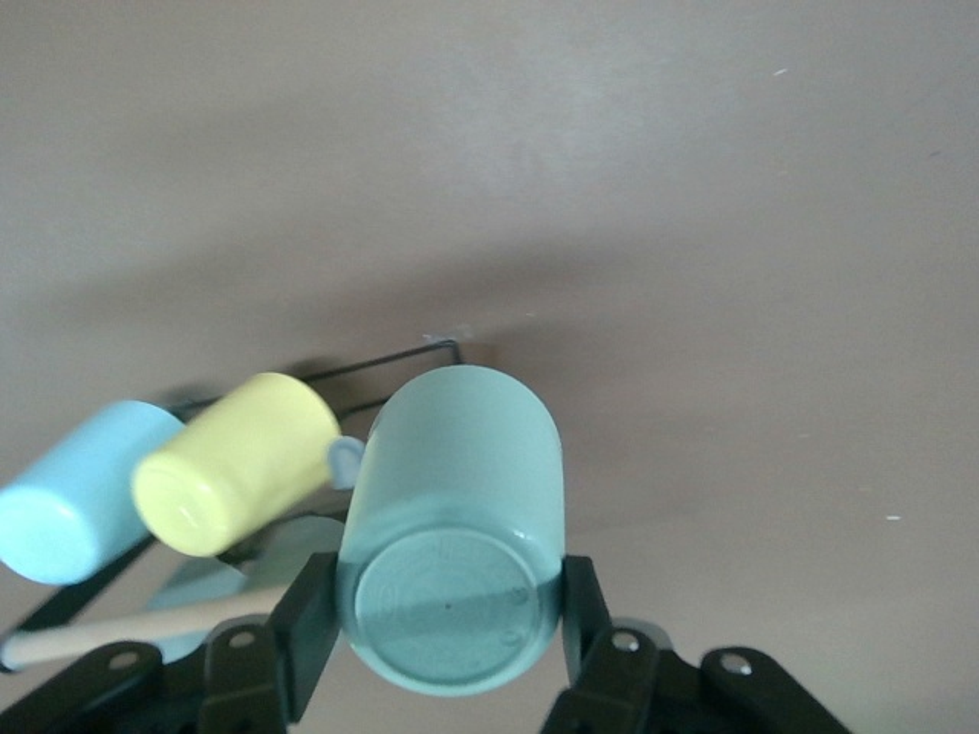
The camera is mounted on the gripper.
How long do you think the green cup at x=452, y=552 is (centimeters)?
10.1 cm.
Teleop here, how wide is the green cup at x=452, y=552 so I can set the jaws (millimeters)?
Approximately 54 mm.
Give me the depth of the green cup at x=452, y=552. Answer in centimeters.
It's 13.6 cm away.
